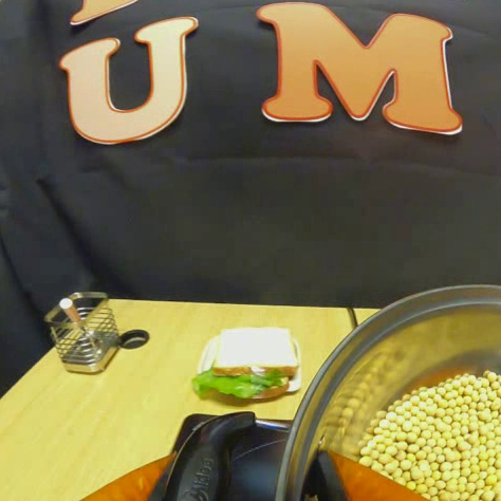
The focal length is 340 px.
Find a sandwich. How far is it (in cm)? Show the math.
Position in the image: (255, 367)
Edges: (211, 363), (298, 363)
Span in pixels = 298 - 211 = 87 px
True span: about 11.0 cm
Depth = focal length * true span / span in pixels = 340 * 11.0 / 87 = 43.0 cm
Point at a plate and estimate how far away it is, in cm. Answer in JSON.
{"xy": [297, 377], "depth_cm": 43.0}
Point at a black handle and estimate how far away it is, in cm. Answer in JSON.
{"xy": [198, 472], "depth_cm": 11.5}
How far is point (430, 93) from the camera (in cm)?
38.1
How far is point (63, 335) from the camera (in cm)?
45.6
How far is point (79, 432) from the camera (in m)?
0.356
